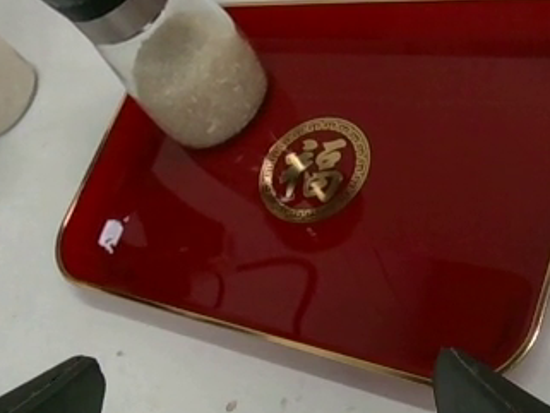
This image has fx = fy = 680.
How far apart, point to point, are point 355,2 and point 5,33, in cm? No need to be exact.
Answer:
The direct distance between point 355,2 and point 5,33 works out to 30 cm.
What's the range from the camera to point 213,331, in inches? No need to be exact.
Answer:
Along the camera's viewing axis, point 213,331 is 12 in out.
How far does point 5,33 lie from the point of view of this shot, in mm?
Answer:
The z-distance from the camera to point 5,33 is 505 mm.
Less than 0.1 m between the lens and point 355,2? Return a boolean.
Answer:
false
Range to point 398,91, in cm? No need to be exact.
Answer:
Relative to the camera, point 398,91 sits at a depth of 31 cm.
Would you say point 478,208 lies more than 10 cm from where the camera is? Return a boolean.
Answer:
true
